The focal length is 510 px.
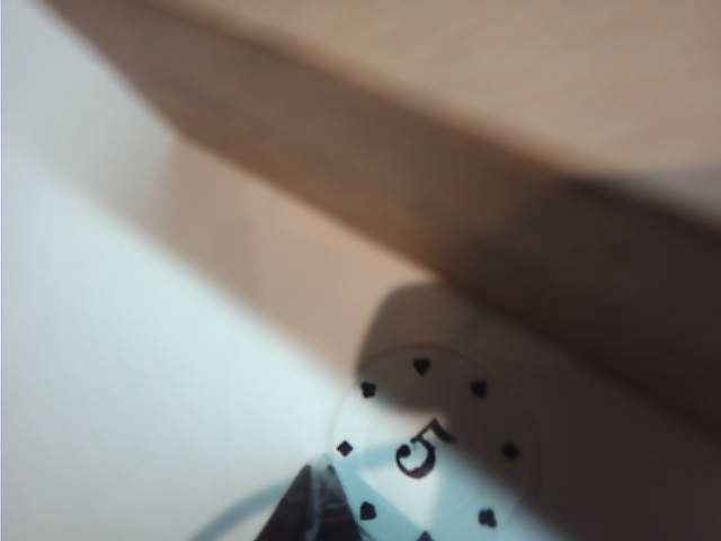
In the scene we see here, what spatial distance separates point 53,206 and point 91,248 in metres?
0.021

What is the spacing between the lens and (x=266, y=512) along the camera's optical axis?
3.91 inches

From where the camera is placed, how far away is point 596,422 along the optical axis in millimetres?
86

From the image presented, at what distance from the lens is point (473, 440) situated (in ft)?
0.299

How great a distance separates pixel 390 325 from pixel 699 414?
0.052m

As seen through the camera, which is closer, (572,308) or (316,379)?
(572,308)

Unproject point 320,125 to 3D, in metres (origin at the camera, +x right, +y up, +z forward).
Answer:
(-0.005, 0.016, 0.058)

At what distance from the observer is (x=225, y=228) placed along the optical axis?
0.120m

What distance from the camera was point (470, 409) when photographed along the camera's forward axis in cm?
9.3

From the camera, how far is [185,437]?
0.357 ft

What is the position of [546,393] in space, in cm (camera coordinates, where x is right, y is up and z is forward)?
(3.1, -2.2, 9.0)

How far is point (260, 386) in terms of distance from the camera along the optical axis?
0.350 ft

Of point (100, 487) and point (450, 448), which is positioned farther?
point (100, 487)

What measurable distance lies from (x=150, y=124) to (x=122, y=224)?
28 mm

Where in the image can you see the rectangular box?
(473,147)

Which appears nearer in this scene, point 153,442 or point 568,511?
point 568,511

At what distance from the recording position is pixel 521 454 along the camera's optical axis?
0.088 metres

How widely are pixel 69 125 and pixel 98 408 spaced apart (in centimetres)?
8.1

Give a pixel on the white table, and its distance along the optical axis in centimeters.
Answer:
(101, 372), 12.0 centimeters
